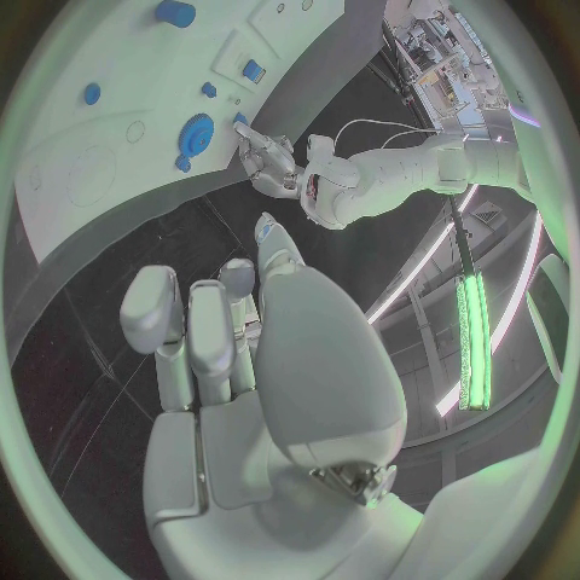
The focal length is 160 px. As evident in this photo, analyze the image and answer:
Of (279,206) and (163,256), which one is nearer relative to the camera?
(163,256)

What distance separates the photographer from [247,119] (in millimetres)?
262

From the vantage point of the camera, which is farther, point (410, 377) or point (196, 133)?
point (410, 377)

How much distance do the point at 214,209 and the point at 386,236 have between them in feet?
3.77

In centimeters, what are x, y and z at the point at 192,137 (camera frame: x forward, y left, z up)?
(17.4, 13.4, 17.7)

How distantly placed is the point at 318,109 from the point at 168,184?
22.84 inches

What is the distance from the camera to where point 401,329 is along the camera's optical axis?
7.807ft

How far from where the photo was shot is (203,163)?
0.873 ft

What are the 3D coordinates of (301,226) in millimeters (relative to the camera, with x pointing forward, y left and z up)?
(1019, -108, 325)

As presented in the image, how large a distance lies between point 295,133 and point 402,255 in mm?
1098

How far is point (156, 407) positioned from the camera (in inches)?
18.29

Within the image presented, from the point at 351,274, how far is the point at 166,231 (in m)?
1.16

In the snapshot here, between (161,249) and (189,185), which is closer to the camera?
(189,185)

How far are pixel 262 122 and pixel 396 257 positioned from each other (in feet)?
4.01

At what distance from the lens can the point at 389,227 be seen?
3.349 feet

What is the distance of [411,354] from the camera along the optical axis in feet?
6.93

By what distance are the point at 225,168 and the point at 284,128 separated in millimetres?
236

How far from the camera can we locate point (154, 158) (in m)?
0.15

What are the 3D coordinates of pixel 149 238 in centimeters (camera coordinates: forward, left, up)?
(53.4, 57.4, 17.2)

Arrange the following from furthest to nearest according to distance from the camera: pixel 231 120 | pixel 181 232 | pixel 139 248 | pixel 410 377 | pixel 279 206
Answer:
pixel 410 377 → pixel 279 206 → pixel 181 232 → pixel 139 248 → pixel 231 120

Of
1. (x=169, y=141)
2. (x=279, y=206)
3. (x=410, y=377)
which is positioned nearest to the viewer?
(x=169, y=141)

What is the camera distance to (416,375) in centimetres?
195.1

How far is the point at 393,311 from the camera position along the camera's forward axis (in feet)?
8.81
